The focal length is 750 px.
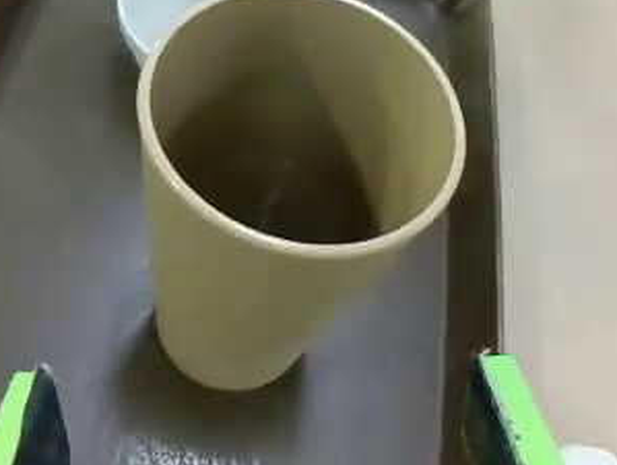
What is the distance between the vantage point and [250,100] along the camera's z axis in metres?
0.245

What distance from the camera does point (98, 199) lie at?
34.6 cm

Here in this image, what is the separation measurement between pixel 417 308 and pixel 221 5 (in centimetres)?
20.1

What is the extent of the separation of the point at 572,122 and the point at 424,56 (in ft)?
0.890

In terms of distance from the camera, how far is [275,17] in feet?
0.705

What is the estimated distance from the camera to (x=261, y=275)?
0.602ft

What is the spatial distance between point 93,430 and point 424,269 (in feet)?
0.573

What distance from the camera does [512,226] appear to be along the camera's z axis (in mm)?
396

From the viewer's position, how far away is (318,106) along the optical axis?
0.247m

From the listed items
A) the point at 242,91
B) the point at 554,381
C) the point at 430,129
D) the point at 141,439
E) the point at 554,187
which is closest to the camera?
the point at 430,129

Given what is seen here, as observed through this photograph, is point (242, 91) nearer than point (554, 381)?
Yes

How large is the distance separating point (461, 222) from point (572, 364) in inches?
3.68

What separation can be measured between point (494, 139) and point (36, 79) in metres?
0.244

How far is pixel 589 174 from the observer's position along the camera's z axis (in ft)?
1.397

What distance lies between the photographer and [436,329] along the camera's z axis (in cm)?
35.3

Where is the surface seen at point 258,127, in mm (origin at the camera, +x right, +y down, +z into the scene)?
(-17, -37, 259)

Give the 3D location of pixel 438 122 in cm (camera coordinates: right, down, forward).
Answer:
(3.7, -3.1, 20.9)

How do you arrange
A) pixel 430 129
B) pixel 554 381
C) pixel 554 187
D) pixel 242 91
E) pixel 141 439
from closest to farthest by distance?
pixel 430 129, pixel 242 91, pixel 141 439, pixel 554 381, pixel 554 187

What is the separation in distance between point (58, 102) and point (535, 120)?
276 millimetres

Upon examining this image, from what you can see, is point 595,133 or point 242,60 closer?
point 242,60

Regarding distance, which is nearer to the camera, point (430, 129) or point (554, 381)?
point (430, 129)

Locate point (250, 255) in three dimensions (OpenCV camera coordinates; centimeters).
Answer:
(-1.3, 0.5, 17.3)

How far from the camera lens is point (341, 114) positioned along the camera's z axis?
24.6cm
